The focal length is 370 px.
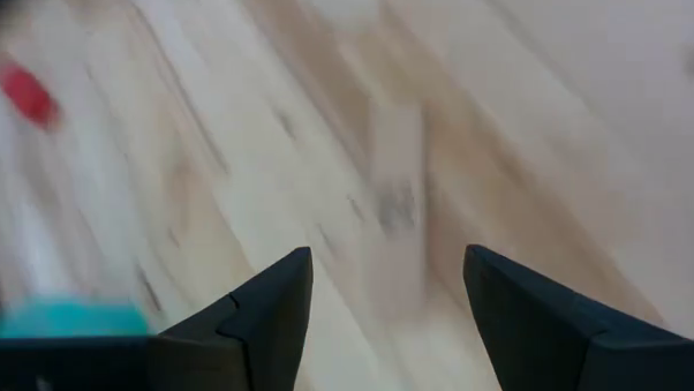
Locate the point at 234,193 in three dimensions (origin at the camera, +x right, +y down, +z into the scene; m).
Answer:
(-0.080, -0.002, 0.266)

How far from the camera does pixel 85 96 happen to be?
337mm

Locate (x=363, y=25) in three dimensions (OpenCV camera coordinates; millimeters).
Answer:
(11, -115, 254)

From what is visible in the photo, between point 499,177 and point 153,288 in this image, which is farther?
point 153,288

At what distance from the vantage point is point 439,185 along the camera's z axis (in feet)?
0.717

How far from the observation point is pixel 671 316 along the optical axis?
0.172 metres

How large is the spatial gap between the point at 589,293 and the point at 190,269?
248 mm

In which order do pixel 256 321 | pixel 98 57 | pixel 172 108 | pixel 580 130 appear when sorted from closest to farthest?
pixel 256 321, pixel 580 130, pixel 172 108, pixel 98 57

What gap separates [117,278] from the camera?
0.289m

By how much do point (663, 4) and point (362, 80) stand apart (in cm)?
16.8

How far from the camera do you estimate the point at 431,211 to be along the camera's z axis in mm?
209

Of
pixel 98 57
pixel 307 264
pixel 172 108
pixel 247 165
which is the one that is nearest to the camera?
pixel 307 264

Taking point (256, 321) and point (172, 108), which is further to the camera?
point (172, 108)

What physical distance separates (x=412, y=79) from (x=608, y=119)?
0.364 feet

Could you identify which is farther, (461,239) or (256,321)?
(461,239)

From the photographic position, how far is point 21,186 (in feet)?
1.132

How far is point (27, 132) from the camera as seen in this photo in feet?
1.166

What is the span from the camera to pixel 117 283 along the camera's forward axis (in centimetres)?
28.8

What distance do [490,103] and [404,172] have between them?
2.60 inches

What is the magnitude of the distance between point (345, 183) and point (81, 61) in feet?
0.957

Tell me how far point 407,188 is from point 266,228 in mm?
101

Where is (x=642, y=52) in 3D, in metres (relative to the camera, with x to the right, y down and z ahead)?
(0.157, -0.076, 0.195)

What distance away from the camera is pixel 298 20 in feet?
0.896
